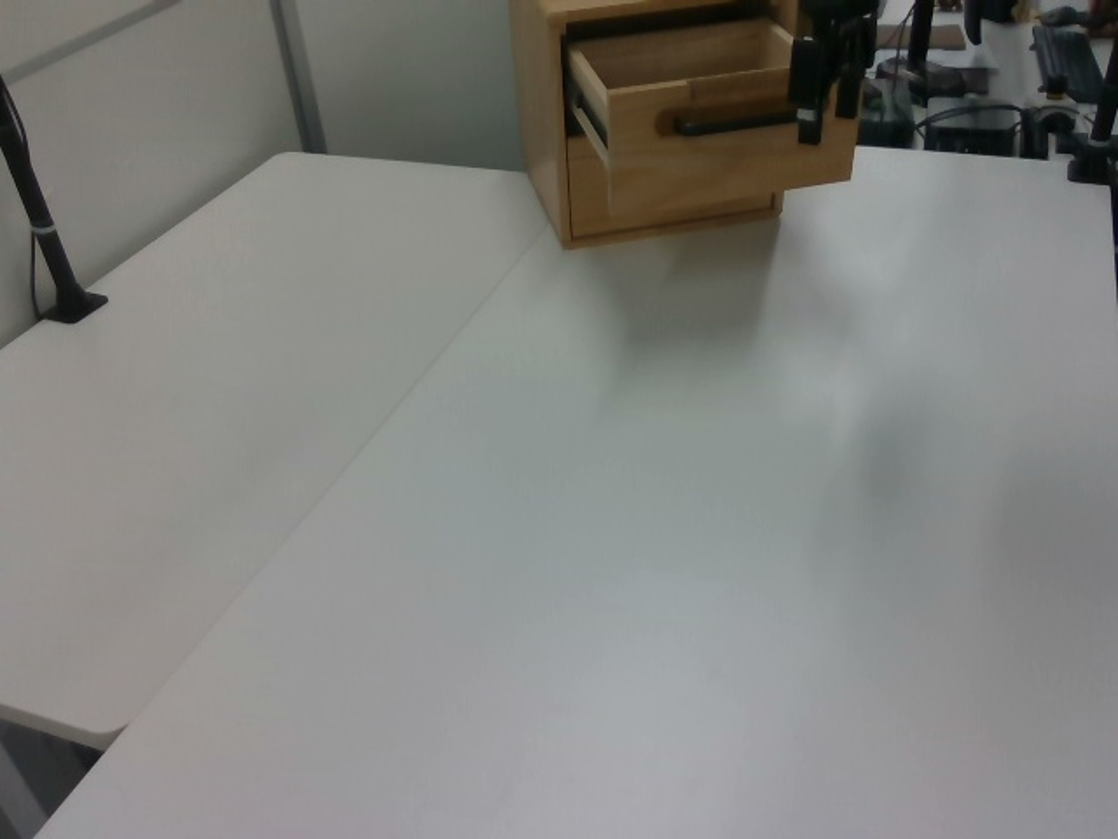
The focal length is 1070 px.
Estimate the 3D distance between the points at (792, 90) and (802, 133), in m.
0.05
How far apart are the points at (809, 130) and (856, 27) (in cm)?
11.1
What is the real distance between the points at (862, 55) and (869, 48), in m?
0.03
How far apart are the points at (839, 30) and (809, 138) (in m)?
0.10
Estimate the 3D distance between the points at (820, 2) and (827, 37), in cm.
3.2
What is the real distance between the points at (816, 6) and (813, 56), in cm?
5.1
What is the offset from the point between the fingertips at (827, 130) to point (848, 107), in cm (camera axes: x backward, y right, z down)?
-1.8, 2.6, -2.8
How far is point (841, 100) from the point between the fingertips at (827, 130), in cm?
4.5
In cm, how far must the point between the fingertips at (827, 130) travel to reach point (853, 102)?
4.6
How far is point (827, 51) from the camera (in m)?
1.00
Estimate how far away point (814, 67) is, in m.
0.99
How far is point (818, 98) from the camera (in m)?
1.02
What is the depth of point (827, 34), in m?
1.00
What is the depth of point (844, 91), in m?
1.10
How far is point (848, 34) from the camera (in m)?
1.02
